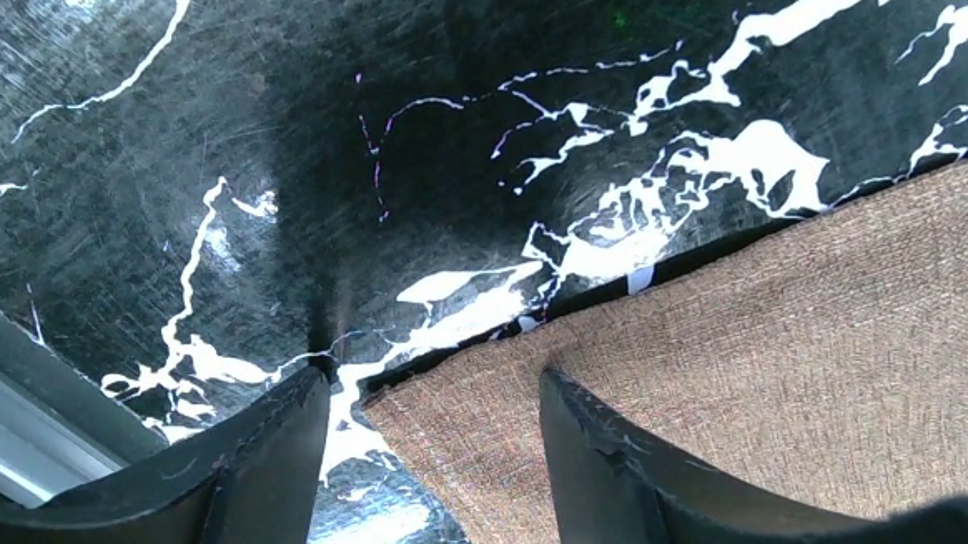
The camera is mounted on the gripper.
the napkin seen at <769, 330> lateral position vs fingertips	right: 7.4 cm
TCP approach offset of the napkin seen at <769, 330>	0.6 cm
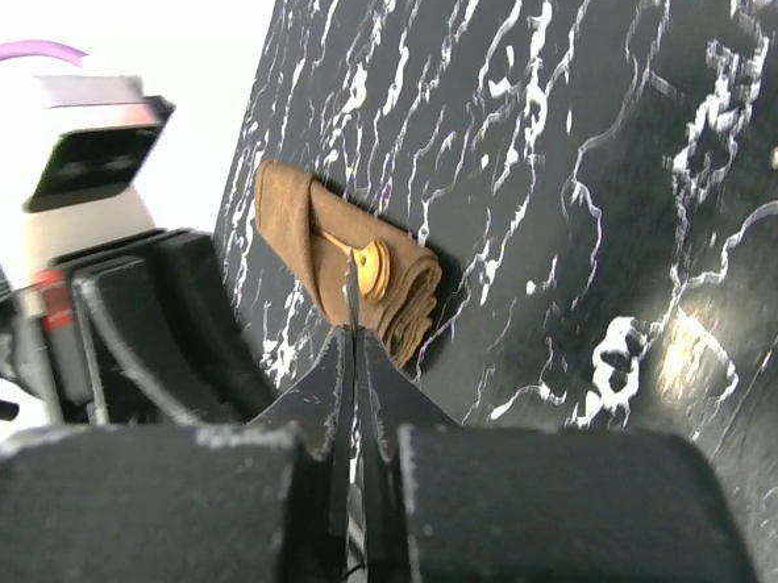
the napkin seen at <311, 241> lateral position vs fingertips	left: 4.1 cm
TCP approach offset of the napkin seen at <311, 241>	22.4 cm
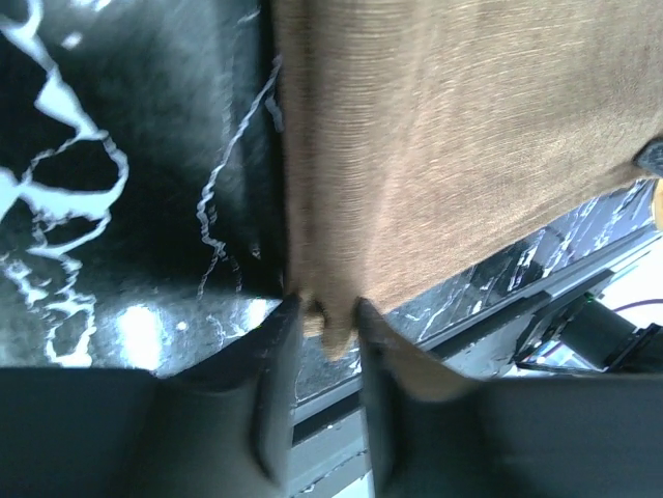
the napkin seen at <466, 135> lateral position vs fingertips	right: 5.0 cm
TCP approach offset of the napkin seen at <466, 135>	4.6 cm
